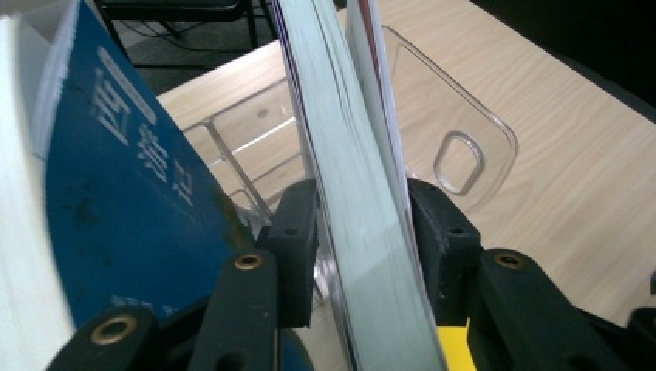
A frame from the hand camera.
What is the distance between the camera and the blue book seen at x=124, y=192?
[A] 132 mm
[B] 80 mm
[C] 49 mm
A
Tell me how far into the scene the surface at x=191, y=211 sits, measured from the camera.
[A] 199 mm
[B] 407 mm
A
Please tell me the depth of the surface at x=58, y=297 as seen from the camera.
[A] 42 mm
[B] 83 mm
B
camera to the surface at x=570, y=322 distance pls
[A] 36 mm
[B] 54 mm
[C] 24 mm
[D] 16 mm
B
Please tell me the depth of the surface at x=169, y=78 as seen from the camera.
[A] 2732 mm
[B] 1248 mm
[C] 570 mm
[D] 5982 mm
B
